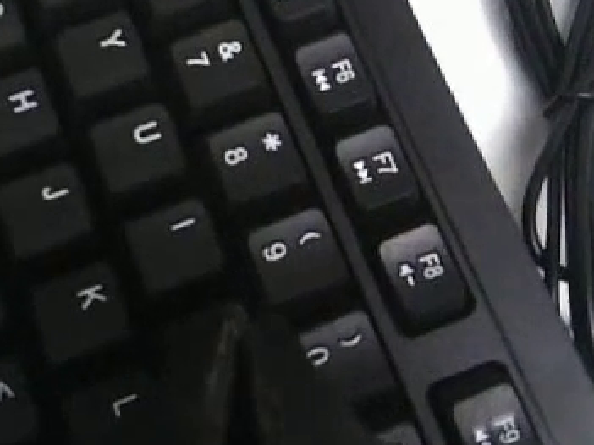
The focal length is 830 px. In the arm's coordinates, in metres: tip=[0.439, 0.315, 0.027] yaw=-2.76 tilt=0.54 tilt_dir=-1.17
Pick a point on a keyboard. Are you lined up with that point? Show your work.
Keyboard: at (55, 85)
Where the gripper would land: (237, 413)
Error right in the image ≈ -0.034 m
Error up in the image ≈ 0.056 m
Image right, in the arm's axes = (cos(yaw), sin(yaw)) = (cos(-2.76), sin(-2.76)) = (-0.928, -0.372)
Image up, in the arm's axes = (-sin(yaw), cos(yaw)) = (0.372, -0.928)
Move = error right * image right + error up * image up = -0.034 * (-0.928, -0.372) + 0.056 * (0.372, -0.928) = (0.052, -0.039) m
Target = tip + move = (0.439, 0.315) + (0.052, -0.039) = (0.491, 0.276) m
Length of the move = sqrt(0.052^2 + (-0.039)^2) = 0.065 m
Lined up (within 0.02 m)? 0.065 >= 0.02, so no
